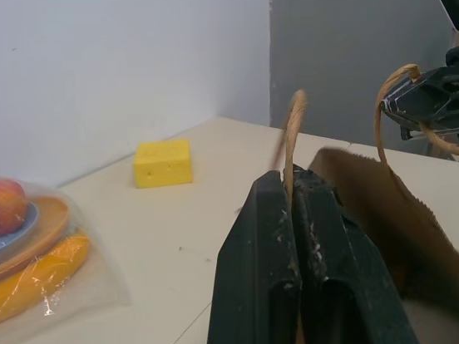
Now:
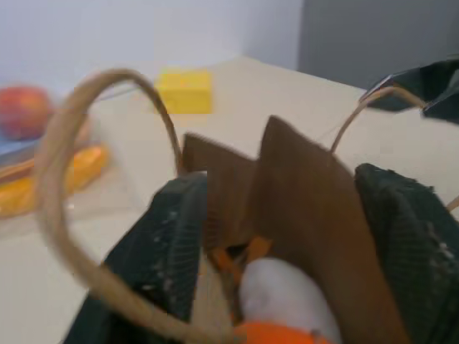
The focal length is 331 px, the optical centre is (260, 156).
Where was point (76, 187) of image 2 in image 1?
[55, 286]
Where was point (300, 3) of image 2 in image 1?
[268, 62]
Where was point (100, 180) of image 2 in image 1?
[81, 274]
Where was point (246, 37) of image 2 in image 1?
[219, 99]
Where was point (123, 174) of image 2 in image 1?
[107, 263]
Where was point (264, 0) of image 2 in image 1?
[234, 63]
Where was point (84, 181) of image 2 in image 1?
[64, 278]
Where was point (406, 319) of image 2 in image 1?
on the gripper
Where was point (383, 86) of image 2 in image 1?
moved
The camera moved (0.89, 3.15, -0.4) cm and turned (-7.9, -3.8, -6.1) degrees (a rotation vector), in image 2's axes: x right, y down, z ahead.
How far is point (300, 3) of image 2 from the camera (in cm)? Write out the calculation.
Match in image 1: (268, 62)
Lens distortion: small
Corrected for the turn = (268, 62) rotated by (7.9, 3.8, 6.1) degrees = (304, 12)
Disparity in y = 12 − 3 = 9 px, too small to triangulate
Depth by eye ≈ 96.3 cm
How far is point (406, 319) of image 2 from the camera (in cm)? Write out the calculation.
Match in image 1: it moves with the camera, so can't triangulate
Depth by eye ≈ 7.2 cm
